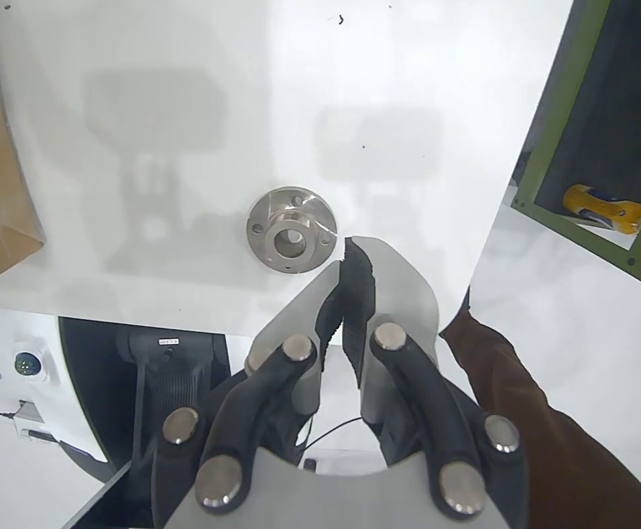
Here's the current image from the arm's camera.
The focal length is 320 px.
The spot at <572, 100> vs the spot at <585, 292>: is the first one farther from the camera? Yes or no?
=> no
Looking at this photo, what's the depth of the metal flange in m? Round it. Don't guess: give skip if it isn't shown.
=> 0.20 m
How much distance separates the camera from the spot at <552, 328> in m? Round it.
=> 1.04 m
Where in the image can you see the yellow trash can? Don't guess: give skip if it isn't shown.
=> skip
